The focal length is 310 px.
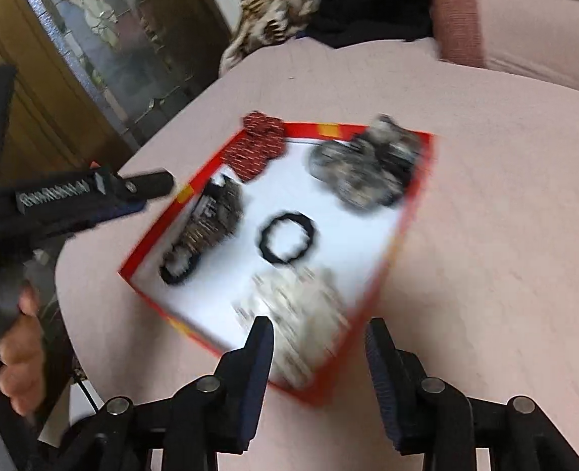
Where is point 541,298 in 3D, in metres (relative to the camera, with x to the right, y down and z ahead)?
(0.179, 0.044, 0.164)

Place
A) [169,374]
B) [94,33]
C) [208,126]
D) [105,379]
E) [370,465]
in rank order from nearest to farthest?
[370,465] → [169,374] → [105,379] → [208,126] → [94,33]

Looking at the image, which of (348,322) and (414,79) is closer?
(348,322)

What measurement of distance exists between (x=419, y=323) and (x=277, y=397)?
11.3 cm

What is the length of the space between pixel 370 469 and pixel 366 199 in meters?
0.198

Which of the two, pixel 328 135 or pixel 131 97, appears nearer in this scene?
pixel 328 135

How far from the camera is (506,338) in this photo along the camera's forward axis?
0.162m

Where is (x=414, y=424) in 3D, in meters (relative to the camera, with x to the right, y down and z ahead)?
(0.030, 0.046, 0.061)

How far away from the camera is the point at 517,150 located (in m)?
0.251

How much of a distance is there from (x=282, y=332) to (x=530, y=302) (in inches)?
6.97

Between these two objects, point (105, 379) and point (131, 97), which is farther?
point (131, 97)

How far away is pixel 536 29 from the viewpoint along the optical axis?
0.280m

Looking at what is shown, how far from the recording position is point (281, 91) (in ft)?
1.709

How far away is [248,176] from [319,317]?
221 millimetres

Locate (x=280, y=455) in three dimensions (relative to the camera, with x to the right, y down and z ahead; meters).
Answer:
(-0.009, 0.146, 0.170)

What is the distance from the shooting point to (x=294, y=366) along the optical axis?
175 millimetres

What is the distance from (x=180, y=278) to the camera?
0.294 metres

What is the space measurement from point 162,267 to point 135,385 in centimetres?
12.8

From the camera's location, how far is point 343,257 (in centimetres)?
24.7

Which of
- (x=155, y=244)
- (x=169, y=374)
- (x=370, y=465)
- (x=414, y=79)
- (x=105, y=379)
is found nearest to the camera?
(x=370, y=465)

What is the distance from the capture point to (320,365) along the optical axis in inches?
6.70

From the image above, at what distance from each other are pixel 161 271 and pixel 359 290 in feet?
0.683

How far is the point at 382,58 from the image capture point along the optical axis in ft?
1.545
